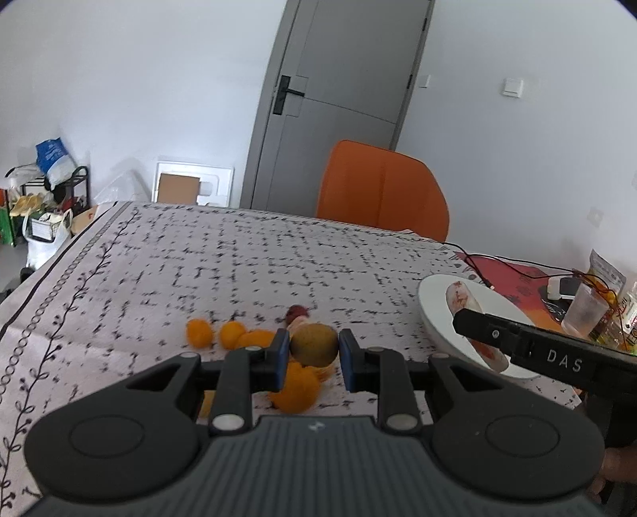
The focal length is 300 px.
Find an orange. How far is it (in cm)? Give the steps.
Pixel: (235, 334)
Edges: (222, 347), (238, 321)
Size in pixels = √((238 − 222)² + (347 − 321)²) = 31 px
Actual size ≈ 2.6 cm
Distance = focal length × actual size / size in pixels = 300 × 2.6 / 31 = 25.2 cm
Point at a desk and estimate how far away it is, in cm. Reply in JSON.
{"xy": [238, 259], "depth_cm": 37.7}
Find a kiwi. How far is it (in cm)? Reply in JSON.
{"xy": [314, 344], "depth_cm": 13.1}
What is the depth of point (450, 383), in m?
0.07
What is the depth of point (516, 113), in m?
0.86
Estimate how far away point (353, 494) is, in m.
0.04
